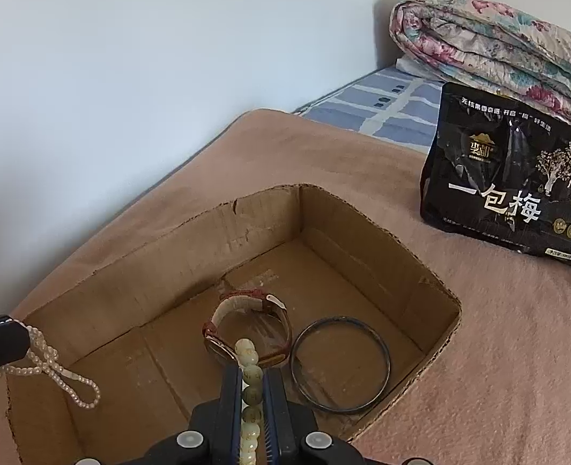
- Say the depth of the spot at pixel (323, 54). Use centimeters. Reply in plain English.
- The distance from the camera to the spot at pixel (323, 54) is 65.5 centimeters.
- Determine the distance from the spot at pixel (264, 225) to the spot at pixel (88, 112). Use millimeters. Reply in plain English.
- The spot at pixel (264, 225) and the spot at pixel (88, 112) sit about 229 millimeters from each other.
